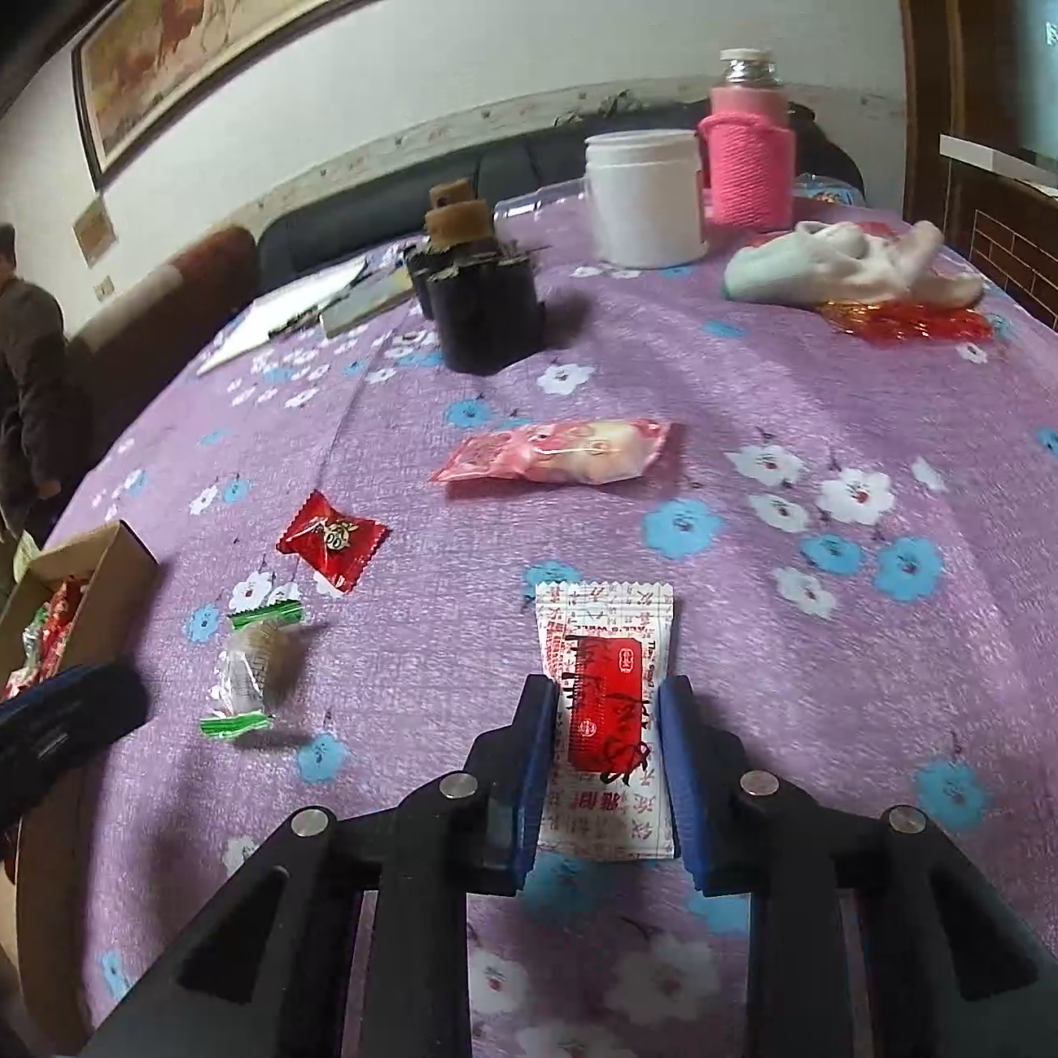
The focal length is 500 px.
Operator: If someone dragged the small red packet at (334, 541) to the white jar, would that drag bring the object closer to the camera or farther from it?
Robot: farther
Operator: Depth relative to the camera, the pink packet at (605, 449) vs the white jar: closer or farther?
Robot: closer
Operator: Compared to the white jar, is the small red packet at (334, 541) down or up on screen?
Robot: down
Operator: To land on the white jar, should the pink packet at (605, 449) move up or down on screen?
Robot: up
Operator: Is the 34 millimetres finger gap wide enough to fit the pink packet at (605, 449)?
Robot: yep
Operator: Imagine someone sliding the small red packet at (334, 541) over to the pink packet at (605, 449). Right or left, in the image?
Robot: right
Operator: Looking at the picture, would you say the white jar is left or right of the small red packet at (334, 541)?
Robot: right
